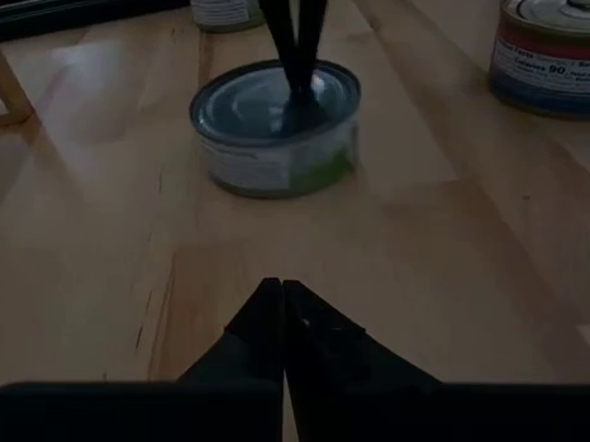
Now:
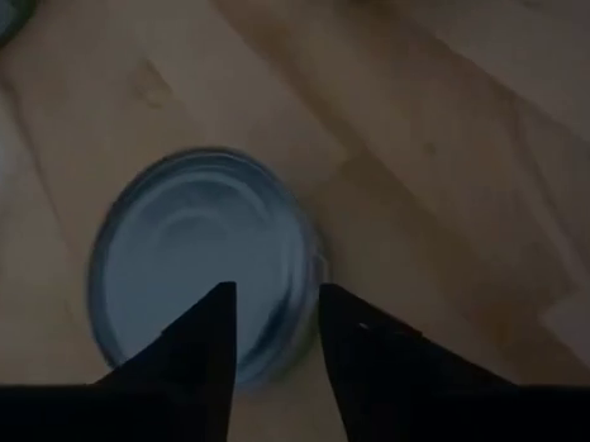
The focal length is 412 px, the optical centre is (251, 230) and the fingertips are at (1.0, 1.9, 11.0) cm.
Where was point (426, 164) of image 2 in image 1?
[519, 205]
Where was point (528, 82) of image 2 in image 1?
out of view
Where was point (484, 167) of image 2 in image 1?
[567, 225]
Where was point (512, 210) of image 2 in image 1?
[581, 258]
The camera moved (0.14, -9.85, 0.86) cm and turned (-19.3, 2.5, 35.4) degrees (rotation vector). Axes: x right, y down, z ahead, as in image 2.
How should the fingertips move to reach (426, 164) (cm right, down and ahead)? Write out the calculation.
In image 1: (519, 205)
Lens distortion: small
With the camera's turn undone = (519, 205) rotated by (19.3, -2.5, -35.4) degrees = (417, -103)
Disparity in y = -103 − 164 = -267 px
Pixels from centre = -103 − 230 = -333 px
Depth = (focal length × move down − pixels from centre × move ahead) / disparity = (412 × (-9.85) − (-333) × 0.86) / (-267) = (-4058.2 − (-286.38)) / (-267) = -3771.82 / (-267) = 14.1 cm
Right of the camera = (x − centre x) × depth / focal length = (426 − 251) × 14.1 / 412 = 6.0 cm
Down from the camera = (y − centre y) × depth / focal length = (164 − 230) × 14.1 / 412 = -2.3 cm
From the fingertips = (right, down, depth) − fingertips = (6.0, -2.3, 14.1) − (1.0, 1.9, 11.0) = (5.0, -4.2, 3.1) cm
Is that point where the fingertips would close? no
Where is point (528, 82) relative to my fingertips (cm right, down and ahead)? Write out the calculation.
In image 1: out of view, so can't triangulate
Estimated depth ≈ 13.2 cm
Right of the camera = (x − centre x) × depth / focal length = (528 − 251) × 13.2 / 412 = 8.9 cm
Down from the camera = (y − centre y) × depth / focal length = (82 − 230) × 13.2 / 412 = -4.7 cm
From the fingertips = (right, down, depth) − fingertips = (8.9, -4.7, 13.2) − (1.0, 1.9, 11.0) = (7.9, -6.6, 2.2) cm
Is that point where the fingertips would close? no
